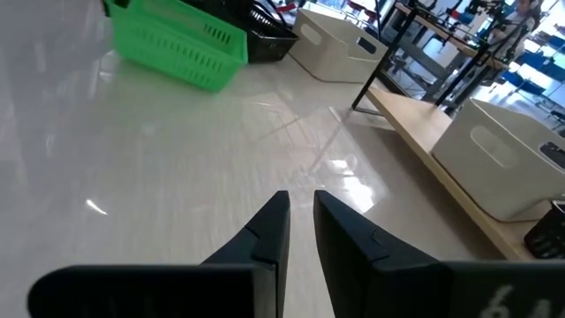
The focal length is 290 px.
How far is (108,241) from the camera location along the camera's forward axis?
0.190m

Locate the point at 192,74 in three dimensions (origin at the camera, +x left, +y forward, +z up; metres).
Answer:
(0.110, 0.357, 0.107)

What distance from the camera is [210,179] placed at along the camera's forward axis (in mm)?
263

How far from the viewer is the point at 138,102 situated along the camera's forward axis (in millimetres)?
300

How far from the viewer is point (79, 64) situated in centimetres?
30.5

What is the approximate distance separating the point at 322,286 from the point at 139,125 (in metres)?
0.221

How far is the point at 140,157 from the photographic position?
0.821 ft

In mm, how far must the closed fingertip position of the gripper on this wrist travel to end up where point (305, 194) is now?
193

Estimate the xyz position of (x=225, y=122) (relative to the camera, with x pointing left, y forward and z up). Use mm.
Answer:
(66, 336, 45)

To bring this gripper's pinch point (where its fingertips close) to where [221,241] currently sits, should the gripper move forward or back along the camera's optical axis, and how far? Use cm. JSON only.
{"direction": "forward", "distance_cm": 11.4}

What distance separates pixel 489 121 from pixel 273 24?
0.402 m

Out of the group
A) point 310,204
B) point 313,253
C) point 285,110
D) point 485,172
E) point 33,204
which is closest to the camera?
point 33,204

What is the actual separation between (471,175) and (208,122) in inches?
12.37

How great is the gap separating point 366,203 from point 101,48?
364mm

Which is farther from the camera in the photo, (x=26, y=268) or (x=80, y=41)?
(x=80, y=41)

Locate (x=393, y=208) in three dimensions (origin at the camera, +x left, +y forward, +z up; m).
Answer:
(-0.134, 0.346, -0.056)

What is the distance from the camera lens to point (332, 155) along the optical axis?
14.71 inches

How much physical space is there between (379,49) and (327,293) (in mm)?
569

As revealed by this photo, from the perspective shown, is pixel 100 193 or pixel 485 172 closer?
pixel 100 193

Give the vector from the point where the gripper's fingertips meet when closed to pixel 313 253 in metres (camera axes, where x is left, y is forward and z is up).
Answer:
(-0.017, 0.141, -0.061)

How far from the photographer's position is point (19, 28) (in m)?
0.310

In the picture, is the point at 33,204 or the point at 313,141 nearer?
the point at 33,204

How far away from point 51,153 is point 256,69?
322mm

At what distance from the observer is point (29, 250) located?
16.9 cm

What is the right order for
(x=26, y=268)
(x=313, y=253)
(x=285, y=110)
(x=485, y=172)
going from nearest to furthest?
(x=26, y=268), (x=313, y=253), (x=485, y=172), (x=285, y=110)

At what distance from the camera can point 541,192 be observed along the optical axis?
284 mm

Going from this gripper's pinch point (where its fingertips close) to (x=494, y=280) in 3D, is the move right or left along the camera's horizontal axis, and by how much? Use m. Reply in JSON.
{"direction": "right", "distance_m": 0.017}
